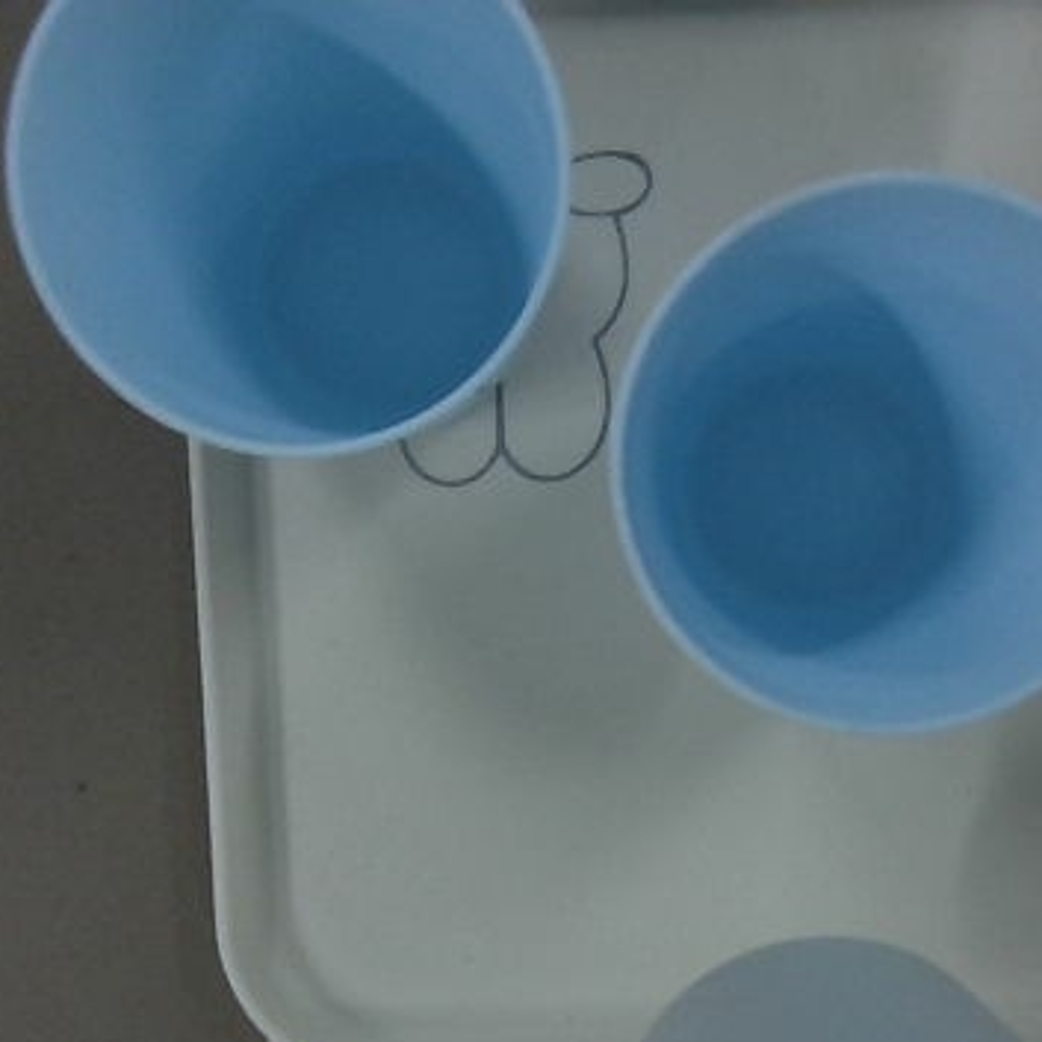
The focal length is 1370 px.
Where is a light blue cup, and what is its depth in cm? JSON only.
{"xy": [895, 485], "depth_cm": 26.5}
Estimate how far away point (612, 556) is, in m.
0.272
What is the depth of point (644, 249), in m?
0.265
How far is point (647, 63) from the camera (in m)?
0.260
